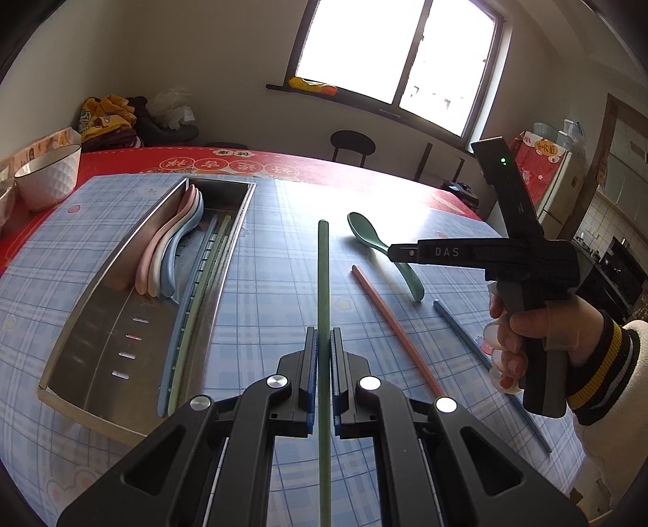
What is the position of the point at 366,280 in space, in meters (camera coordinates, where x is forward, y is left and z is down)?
(0.247, -0.044, 0.010)

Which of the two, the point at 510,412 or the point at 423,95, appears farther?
the point at 423,95

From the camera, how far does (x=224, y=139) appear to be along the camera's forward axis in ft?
3.562

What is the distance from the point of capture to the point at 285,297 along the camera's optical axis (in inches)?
8.24

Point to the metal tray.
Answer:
[101, 283]

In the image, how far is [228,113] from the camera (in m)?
1.004

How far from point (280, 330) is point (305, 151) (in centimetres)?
126.7

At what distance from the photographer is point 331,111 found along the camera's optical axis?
1.132 meters

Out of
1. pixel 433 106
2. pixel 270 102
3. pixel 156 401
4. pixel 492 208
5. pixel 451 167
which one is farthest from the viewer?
pixel 492 208

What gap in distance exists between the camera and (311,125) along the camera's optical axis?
1.159m

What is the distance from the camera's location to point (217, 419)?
0.065 meters

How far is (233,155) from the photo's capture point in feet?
1.632

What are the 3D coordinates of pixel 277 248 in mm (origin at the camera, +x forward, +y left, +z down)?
(262, 47, -22)

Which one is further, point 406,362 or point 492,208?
point 492,208

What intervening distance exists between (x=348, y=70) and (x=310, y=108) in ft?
1.236

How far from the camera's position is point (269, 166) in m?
0.484

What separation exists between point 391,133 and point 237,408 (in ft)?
5.084

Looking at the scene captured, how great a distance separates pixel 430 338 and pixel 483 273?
22.7cm
